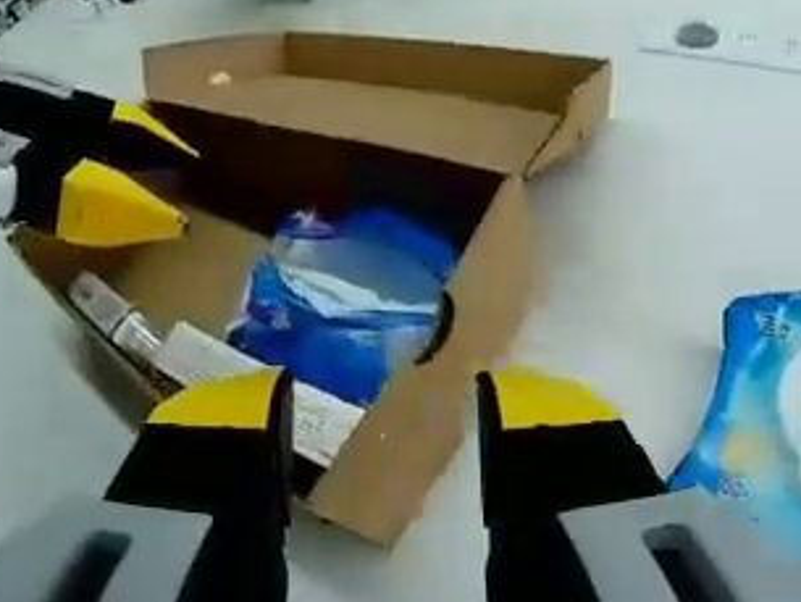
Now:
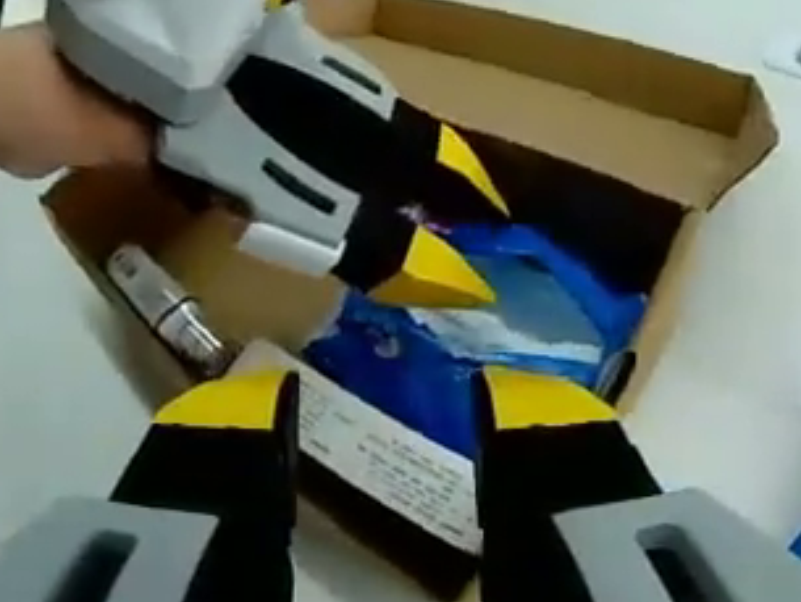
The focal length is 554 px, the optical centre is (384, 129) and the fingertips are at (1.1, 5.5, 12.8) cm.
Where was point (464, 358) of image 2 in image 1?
[335, 320]
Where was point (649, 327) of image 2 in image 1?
[466, 278]
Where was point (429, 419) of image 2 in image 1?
[320, 375]
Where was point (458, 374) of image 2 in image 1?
[339, 335]
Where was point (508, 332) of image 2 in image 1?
[379, 300]
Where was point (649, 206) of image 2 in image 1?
[473, 175]
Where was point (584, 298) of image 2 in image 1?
[435, 266]
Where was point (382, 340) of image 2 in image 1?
[275, 315]
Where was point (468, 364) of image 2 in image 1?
[343, 325]
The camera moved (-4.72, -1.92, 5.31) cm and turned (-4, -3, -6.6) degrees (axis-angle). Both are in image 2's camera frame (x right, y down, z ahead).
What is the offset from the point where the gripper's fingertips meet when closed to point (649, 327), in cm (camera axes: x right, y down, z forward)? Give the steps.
Same point in image 1: (466, 278)
Lens distortion: too large to triangulate
Depth by eye: about 15.2 cm
Right of the camera: about 8.4 cm
Down from the camera: about 6.2 cm
Offset = (right, down, depth) - fingertips = (8.4, 6.2, 15.2) - (1.1, 5.5, 12.8) = (7.3, 0.7, 2.4) cm
If I closed now, would that point be between the fingertips? no
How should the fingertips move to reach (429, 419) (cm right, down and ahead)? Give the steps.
Same point in image 1: (320, 375)
Lens distortion: too large to triangulate
Depth by eye: about 18.3 cm
Right of the camera: about 1.7 cm
Down from the camera: about 10.6 cm
Offset = (right, down, depth) - fingertips = (1.7, 10.6, 18.3) - (1.1, 5.5, 12.8) = (0.6, 5.1, 5.5) cm
If I closed now, would that point be between the fingertips? no
